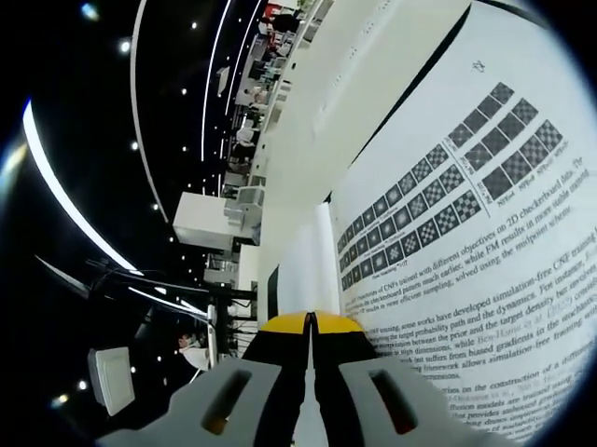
What is the distance between the camera and the printed page at (448, 214)?
About 5.2 cm.
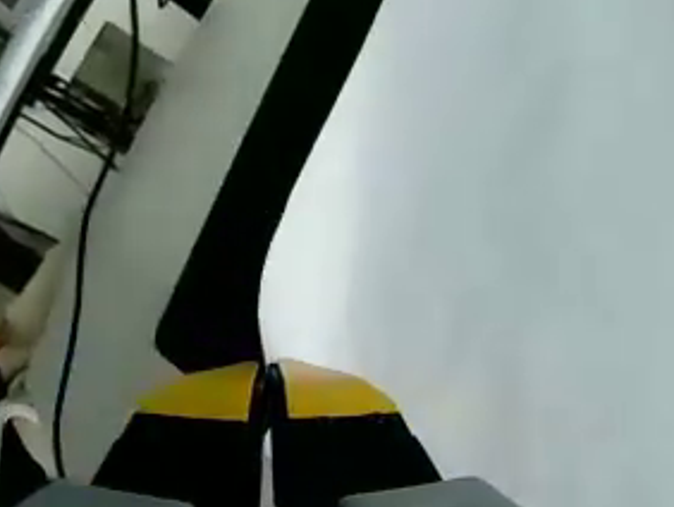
What is the distance between the camera and the blank page at (572, 211)?
About 13.3 cm.
